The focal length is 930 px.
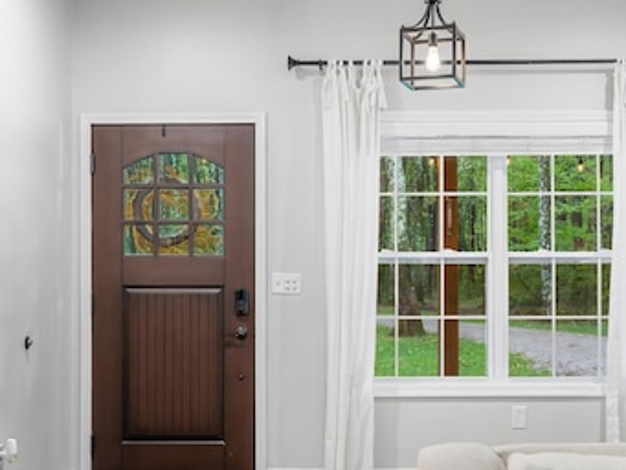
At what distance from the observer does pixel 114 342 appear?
5.03 meters

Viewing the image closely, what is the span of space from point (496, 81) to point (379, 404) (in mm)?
1859

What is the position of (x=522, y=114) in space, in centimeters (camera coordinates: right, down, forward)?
(113, -65, 499)

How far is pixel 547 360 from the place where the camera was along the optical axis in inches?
199

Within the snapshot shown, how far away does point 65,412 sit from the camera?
16.2 ft

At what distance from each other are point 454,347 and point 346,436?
2.57ft

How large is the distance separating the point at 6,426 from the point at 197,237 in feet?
4.83

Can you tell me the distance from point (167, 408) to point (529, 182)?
2.33 m

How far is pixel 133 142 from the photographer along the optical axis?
16.6 feet

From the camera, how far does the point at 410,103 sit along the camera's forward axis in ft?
16.5

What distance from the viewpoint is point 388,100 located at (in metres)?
5.04

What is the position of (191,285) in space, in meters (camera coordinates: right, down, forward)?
(-0.65, 0.27, 5.03)

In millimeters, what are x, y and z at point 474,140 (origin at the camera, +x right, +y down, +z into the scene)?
(879, -513, 5038)

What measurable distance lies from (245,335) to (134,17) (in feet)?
5.95

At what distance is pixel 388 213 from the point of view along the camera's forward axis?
5.15 m

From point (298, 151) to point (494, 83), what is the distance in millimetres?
1123

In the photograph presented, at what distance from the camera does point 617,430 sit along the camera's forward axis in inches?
188

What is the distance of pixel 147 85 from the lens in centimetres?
509
